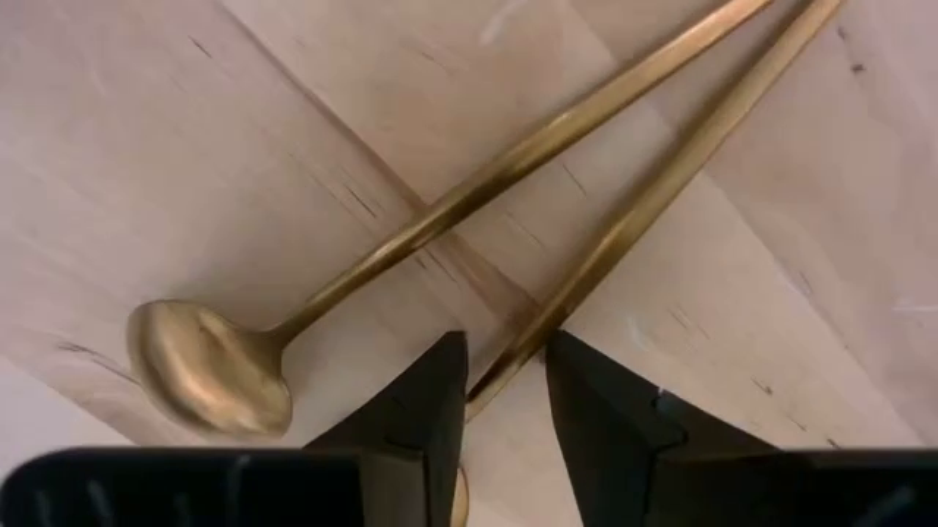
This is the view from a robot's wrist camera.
Drawing a vertical divider line midway between the thin handle at pixel <636, 211> and the spoon at pixel <207, 360>, which side of it is the thin handle at pixel <636, 211> on, left or right? Answer in JSON.
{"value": "right"}

If you stood behind the camera looking the way it points, which hand would be on the side of the spoon at pixel <207, 360>: left or right? Answer in JSON.
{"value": "left"}

